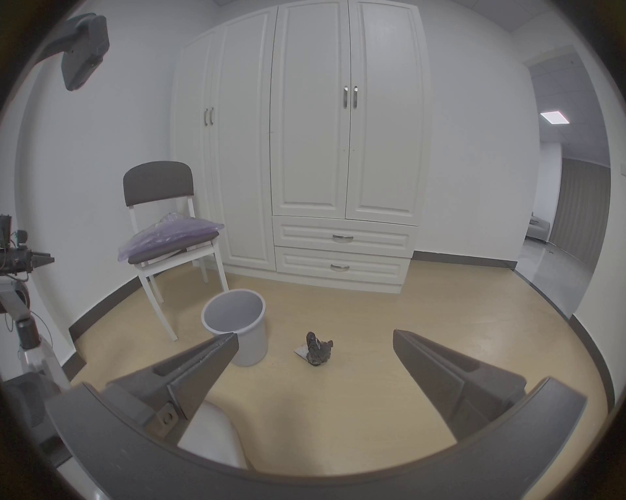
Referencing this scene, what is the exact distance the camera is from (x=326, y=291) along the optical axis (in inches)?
40.07

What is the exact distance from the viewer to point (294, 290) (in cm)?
102.6

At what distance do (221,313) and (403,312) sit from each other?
35.42 inches

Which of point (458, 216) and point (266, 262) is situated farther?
point (458, 216)

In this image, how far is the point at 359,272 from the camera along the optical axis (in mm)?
966

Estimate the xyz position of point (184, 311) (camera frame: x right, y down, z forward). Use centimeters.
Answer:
(-72.5, 34.4, 77.8)

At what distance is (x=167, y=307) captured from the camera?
0.78 metres

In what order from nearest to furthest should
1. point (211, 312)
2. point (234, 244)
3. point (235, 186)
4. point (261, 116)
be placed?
point (211, 312) < point (261, 116) < point (235, 186) < point (234, 244)

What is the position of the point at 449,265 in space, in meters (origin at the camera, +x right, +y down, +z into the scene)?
(1.273, 0.141, 1.317)

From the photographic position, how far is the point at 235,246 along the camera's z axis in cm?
105.7

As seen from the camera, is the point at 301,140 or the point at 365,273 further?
the point at 365,273

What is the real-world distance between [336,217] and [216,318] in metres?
0.72

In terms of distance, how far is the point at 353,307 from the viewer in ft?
2.94

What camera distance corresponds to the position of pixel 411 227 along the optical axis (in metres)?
0.80

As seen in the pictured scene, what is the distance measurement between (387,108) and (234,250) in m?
1.18

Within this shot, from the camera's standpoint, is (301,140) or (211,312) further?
(301,140)

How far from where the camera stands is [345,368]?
56.7 centimetres

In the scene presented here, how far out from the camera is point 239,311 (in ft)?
2.15

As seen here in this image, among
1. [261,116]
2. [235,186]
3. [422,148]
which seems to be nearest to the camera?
[422,148]

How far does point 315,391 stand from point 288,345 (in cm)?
22.7

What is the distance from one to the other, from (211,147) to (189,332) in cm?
101.8

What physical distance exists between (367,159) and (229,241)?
944mm

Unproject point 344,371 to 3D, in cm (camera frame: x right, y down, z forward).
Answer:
(11.7, 45.8, 55.1)
